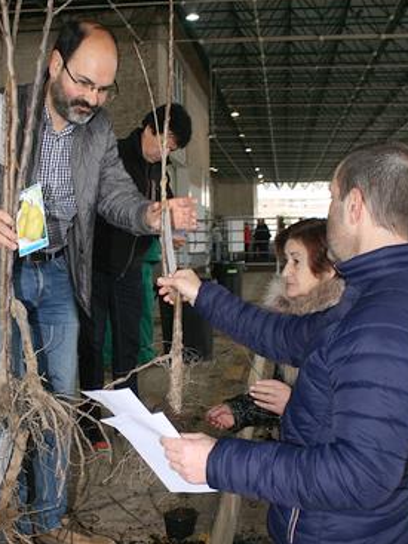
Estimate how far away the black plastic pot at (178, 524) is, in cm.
216.2
